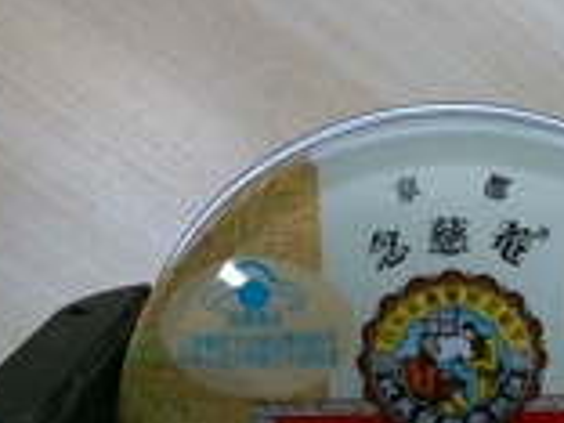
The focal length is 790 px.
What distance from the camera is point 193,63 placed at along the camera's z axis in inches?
6.45

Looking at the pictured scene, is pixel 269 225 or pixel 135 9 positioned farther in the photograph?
pixel 135 9

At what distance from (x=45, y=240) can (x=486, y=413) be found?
126mm

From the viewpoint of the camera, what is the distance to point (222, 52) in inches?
6.43

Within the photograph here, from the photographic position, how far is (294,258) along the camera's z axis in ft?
0.222

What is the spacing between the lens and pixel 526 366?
0.066m

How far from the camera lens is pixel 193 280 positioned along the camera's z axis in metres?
0.070

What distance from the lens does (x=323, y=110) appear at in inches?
6.42

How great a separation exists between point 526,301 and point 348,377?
17 millimetres

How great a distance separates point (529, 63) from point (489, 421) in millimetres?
108

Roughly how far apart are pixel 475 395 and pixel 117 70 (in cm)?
11.9

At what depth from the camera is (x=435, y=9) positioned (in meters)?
0.158

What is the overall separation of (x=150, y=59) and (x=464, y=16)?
6.4cm

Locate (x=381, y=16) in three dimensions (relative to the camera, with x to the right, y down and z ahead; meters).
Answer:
(0.020, -0.039, 0.159)

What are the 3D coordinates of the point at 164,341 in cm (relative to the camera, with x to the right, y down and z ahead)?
(-1.0, 1.2, 7.1)

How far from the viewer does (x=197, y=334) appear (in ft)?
0.230

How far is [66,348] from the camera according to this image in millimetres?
80

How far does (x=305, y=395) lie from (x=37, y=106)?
118 millimetres

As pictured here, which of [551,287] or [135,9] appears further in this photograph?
[135,9]

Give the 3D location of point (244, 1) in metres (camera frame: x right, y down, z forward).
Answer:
(-0.007, -0.041, 0.161)
